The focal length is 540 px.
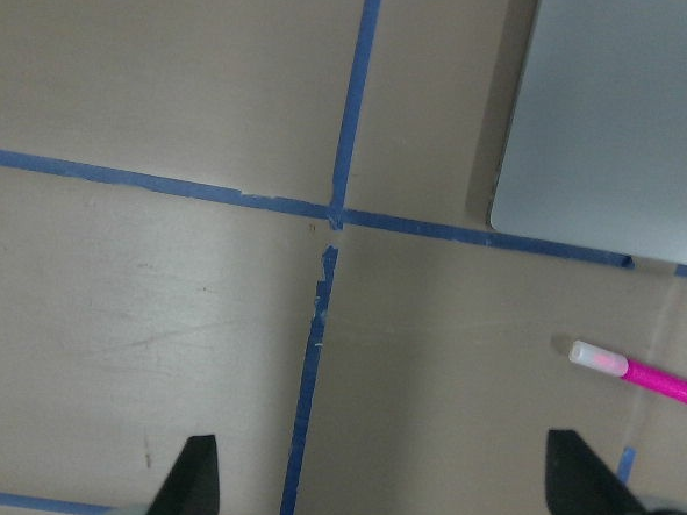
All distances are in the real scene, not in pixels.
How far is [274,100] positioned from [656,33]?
0.24 meters

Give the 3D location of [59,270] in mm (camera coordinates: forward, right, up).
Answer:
(354, -188, -8)

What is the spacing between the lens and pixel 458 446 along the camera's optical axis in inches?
15.44

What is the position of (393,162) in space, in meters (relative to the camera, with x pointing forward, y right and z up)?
(0.352, 0.033, 0.062)

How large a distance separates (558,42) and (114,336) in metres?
0.35

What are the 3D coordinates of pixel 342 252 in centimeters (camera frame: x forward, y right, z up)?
(36.1, -0.1, 0.3)

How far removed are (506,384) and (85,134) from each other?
32.9 centimetres

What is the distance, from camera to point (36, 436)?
375mm

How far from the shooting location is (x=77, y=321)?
0.36m

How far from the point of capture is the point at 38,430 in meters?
0.38

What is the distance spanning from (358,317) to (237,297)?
8.3 cm

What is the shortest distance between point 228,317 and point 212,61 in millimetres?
167

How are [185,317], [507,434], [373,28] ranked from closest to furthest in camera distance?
[373,28] < [185,317] < [507,434]

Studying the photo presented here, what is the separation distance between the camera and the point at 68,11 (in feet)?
1.07

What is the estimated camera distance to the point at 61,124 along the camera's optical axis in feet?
1.11

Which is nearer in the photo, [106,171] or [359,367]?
[106,171]

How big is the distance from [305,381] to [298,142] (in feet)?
0.54

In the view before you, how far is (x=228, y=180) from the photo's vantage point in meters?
0.35

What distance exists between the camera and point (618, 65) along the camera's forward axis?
34.0 cm

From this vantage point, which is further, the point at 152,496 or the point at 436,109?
the point at 152,496

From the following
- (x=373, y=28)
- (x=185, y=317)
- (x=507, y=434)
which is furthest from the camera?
(x=507, y=434)

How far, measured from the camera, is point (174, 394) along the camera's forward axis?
0.38 meters
